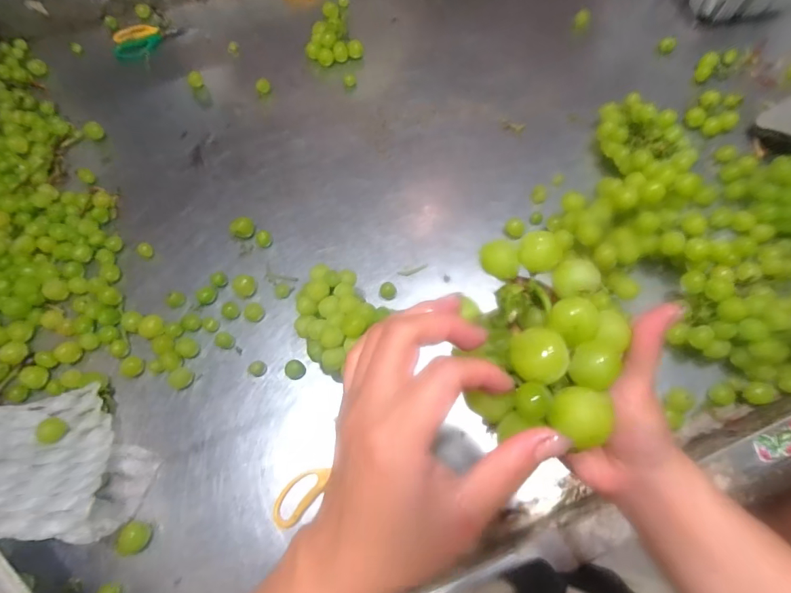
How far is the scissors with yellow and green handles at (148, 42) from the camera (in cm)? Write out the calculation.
Edge pixels: (113, 43), (185, 31)
Physical size ≈ 12.9 cm
Apparent size = sqrt((185 - 113)^2 + (43 - 31)^2) = 73 px
Focal length ≈ 440 px
Distance from the camera = focal length * physical size / apparent size = 440 * 12.9 / 73 = 77.8 cm
